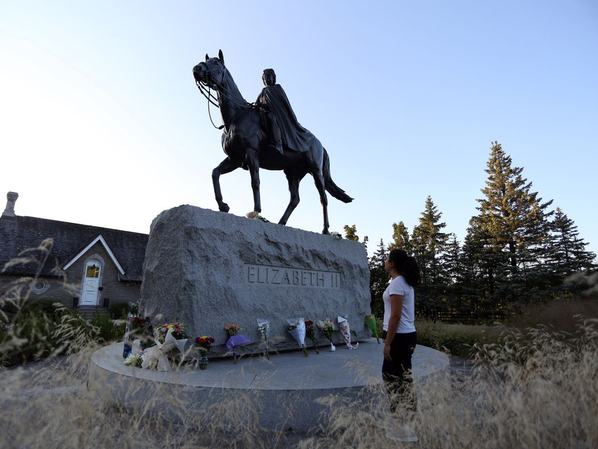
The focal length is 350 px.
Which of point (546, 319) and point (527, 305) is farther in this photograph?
point (527, 305)

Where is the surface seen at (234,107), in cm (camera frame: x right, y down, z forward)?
(-109, -196, 576)

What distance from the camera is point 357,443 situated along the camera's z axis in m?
2.71

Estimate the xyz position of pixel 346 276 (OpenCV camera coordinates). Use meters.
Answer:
(0.89, 1.00, 6.67)

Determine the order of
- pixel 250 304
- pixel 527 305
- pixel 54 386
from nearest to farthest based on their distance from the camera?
pixel 54 386
pixel 250 304
pixel 527 305

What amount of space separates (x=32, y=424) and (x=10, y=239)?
19.5 meters

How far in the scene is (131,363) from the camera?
13.3 feet

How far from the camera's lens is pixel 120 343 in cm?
599

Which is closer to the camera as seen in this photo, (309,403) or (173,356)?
(309,403)

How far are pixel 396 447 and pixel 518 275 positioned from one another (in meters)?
23.0

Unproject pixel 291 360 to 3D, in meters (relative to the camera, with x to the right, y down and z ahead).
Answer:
(-0.12, 1.89, 4.83)

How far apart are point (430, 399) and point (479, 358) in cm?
108

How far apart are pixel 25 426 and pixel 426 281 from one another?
1056 inches

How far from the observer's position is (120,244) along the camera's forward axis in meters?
19.9

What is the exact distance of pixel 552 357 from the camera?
3.04 meters

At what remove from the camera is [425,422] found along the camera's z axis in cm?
227

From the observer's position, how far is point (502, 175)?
85.1 ft

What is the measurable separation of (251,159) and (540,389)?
15.4ft

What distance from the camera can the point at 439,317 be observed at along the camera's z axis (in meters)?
25.1

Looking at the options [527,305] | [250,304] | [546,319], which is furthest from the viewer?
[527,305]

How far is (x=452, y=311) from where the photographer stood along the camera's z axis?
2531cm

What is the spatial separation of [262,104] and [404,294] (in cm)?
443

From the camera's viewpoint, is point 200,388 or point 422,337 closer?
point 200,388
